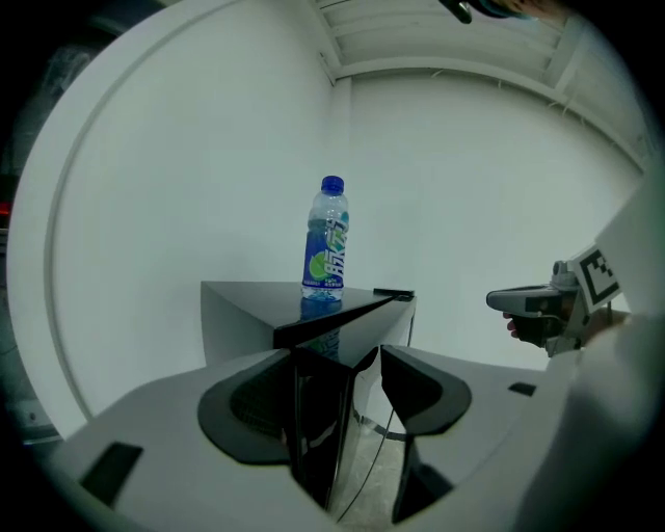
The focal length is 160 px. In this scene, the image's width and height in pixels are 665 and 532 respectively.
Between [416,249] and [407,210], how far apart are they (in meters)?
0.21

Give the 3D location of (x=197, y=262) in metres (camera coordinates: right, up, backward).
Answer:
(-0.340, 0.013, -0.316)

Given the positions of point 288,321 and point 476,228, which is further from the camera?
point 476,228

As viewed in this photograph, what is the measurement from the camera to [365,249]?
80.3 cm

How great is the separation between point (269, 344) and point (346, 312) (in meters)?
0.09

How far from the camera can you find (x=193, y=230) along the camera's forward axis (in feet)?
0.98

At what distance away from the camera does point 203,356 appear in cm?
30.8

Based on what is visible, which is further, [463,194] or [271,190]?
[463,194]

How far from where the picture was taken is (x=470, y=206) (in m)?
0.61

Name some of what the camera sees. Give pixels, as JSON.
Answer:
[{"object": "fridge", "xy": [317, 416]}]

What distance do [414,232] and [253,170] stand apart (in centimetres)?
73.4

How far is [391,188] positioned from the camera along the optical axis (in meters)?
0.76

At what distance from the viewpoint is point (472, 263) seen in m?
0.61

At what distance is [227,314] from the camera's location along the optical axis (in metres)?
0.16

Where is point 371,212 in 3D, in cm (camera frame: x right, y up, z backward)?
(19.3, 29.5, -79.7)

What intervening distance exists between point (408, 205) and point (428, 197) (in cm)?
11.2

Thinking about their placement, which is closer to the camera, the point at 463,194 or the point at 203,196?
the point at 203,196

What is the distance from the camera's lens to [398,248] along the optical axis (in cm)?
74.3
